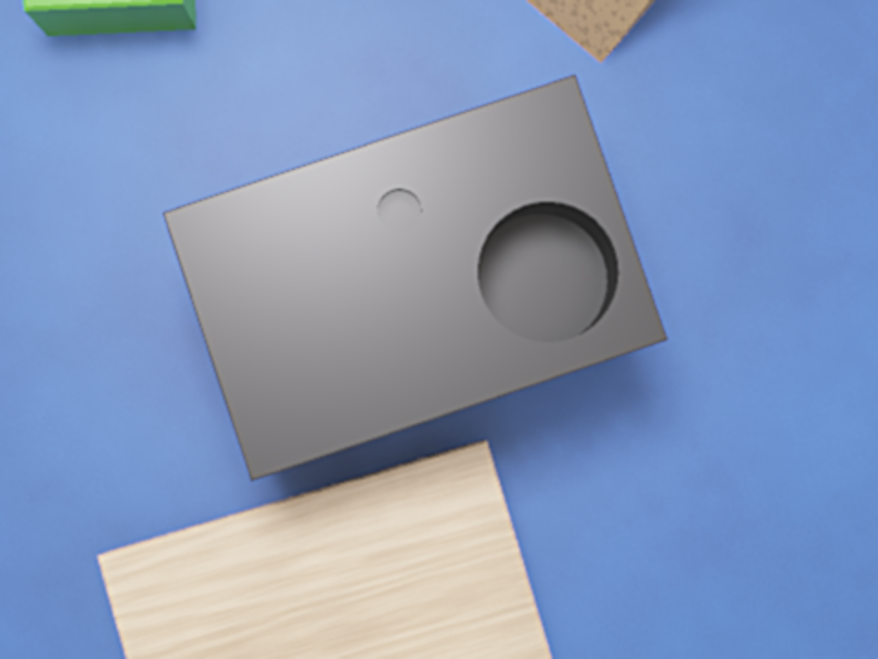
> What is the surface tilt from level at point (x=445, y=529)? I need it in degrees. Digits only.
0
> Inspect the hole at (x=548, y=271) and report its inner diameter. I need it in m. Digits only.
0.040
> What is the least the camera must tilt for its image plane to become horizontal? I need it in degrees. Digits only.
4
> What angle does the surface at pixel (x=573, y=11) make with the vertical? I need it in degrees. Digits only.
37
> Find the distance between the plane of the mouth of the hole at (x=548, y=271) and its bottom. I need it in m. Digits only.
0.026
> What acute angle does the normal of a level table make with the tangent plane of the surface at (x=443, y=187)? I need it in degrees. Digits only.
90
